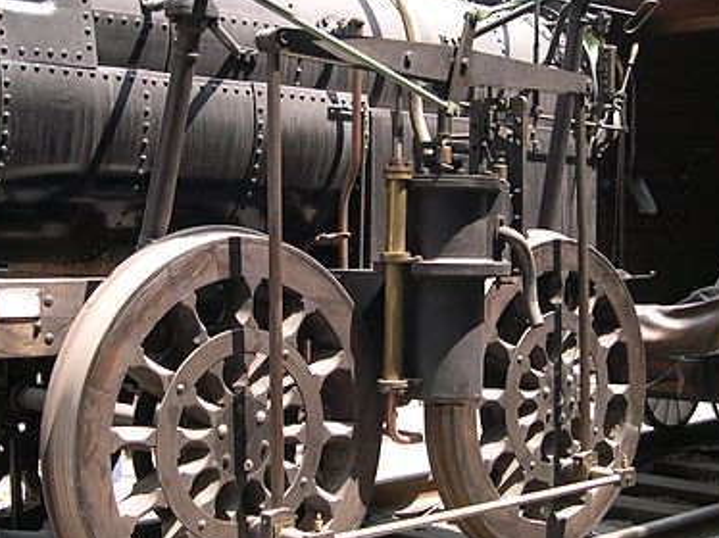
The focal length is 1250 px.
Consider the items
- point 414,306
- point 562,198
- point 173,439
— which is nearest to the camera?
point 173,439

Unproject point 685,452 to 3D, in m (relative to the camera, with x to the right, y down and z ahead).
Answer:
(2.16, 1.22, 8.44)

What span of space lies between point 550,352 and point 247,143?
1.65 meters

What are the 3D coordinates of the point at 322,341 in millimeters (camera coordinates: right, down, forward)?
(-133, 255, 4446)

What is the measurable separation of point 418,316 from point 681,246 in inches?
182

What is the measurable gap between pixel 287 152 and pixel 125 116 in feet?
2.32

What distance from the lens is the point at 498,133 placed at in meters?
5.24

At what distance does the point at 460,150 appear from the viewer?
4926mm

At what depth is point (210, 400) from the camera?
4.06m

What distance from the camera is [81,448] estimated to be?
366 cm

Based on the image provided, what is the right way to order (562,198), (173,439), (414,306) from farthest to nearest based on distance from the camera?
1. (562,198)
2. (414,306)
3. (173,439)

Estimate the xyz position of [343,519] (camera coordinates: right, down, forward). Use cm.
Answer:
(-6, 87, 436)

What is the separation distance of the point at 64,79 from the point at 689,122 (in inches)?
219

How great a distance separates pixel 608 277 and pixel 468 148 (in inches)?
43.6

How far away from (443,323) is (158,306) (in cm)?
118

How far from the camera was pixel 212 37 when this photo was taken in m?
4.69

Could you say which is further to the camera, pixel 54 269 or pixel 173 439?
pixel 54 269

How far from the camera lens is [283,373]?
4.06 metres

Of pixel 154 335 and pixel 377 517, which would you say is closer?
pixel 154 335

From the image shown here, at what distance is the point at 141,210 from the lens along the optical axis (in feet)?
15.2

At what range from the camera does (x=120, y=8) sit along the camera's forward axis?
447 cm

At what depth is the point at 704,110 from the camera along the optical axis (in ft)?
29.0

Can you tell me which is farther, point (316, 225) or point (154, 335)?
point (316, 225)
